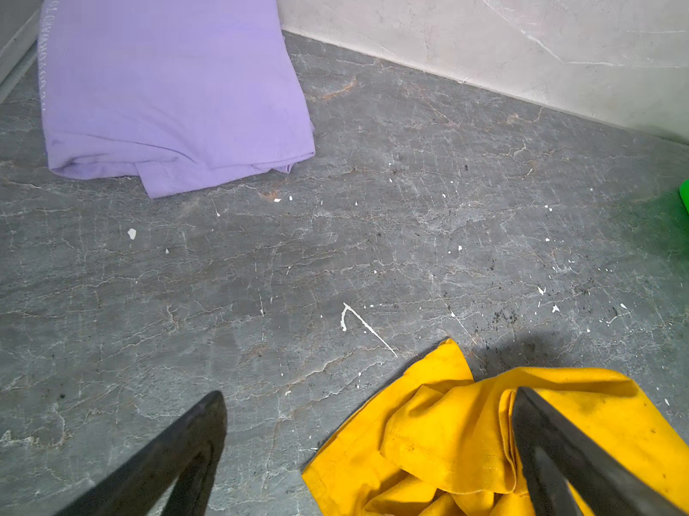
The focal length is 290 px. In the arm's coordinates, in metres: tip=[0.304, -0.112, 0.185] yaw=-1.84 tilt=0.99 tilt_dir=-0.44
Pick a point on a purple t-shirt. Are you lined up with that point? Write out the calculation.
Purple t-shirt: pixel (174, 101)
Going straight down, the gripper lands at: (319, 412)
Error right in the image ≈ -0.163 m
Error up in the image ≈ 0.244 m
Image right, in the arm's axes = (cos(yaw), sin(yaw)) = (cos(-1.84), sin(-1.84)) = (-0.266, -0.964)
Image up, in the arm's axes = (-sin(yaw), cos(yaw)) = (0.964, -0.266)
Move = error right * image right + error up * image up = -0.163 * (-0.266, -0.964) + 0.244 * (0.964, -0.266) = (0.279, 0.092) m
Goal = tip + move = (0.304, -0.112) + (0.279, 0.092) = (0.583, -0.020) m
Distance to move = sqrt(0.279^2 + 0.092^2) = 0.294 m
Lined up (within 0.02 m)? 0.294 >= 0.02, so no
